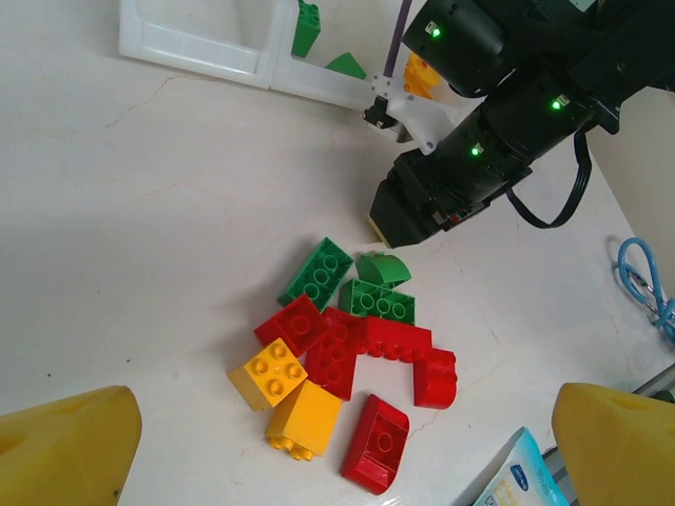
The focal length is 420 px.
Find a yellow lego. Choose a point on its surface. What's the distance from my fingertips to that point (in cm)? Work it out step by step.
Where the fingertips would meet: at (344, 406), depth ≈ 9.4 cm
Yellow lego: at (272, 373), depth ≈ 25.6 cm
Forward = object depth - fingertip depth = 25.6 - 9.4 = 16.2 cm
Right of the fingertips ≈ -4.2 cm
Down from the fingertips ≈ 4.0 cm
Total distance = sqrt(forward^2 + right^2 + down^2) = sqrt(16.2^2 + (-4.2)^2 + 4.0^2) = 17.2 cm
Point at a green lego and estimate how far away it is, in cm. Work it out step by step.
Pixel: (320, 278)
Edge pixels: (301, 268), (334, 292)
Apparent size = sqrt((334 - 301)^2 + (292 - 268)^2) = 41 px
Real size ≈ 3.2 cm
Depth = focal length * real size / apparent size = 420 * 3.2 / 41 = 32.8 cm
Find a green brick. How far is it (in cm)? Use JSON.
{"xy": [308, 28], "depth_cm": 40.3}
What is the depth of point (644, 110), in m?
0.694
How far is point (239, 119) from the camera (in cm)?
36.7
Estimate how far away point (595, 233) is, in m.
0.613
